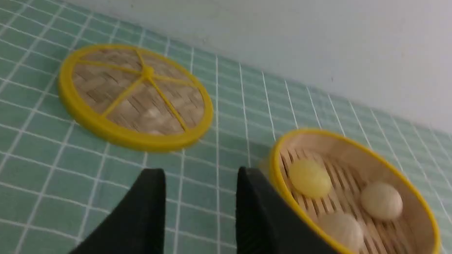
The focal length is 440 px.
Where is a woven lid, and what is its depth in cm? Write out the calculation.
Position in the image: (136, 89)
Edges: (70, 79), (210, 118)
Apparent size = √((210 - 70)² + (118 - 79)²) = 145 px
True size ≈ 20.5 cm
Depth = focal length · true size / apparent size = 440 · 20.5 / 145 = 62.2 cm
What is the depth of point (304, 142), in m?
0.64
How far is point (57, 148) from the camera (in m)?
0.51
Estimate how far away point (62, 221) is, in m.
0.43
